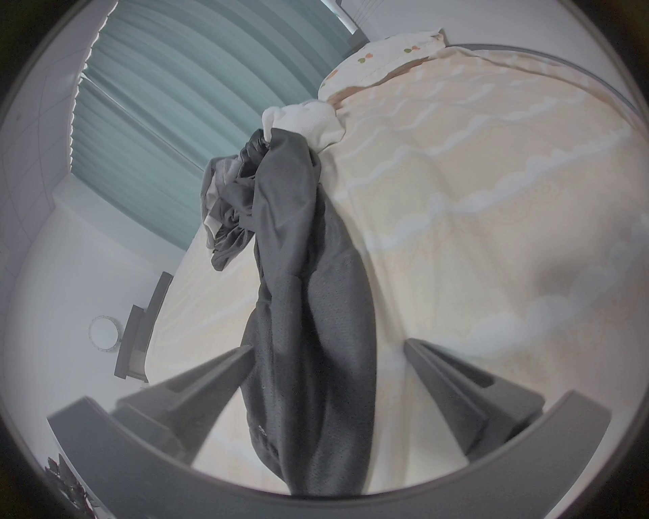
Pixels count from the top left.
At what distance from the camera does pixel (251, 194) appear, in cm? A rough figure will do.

Around 29cm.

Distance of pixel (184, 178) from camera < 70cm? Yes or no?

no

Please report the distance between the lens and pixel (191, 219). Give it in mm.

1947mm.

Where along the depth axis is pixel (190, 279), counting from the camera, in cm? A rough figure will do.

It's 56cm away.

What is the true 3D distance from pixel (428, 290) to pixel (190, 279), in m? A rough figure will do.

It comes to 0.74m.

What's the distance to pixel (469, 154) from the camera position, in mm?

98mm, roughly.

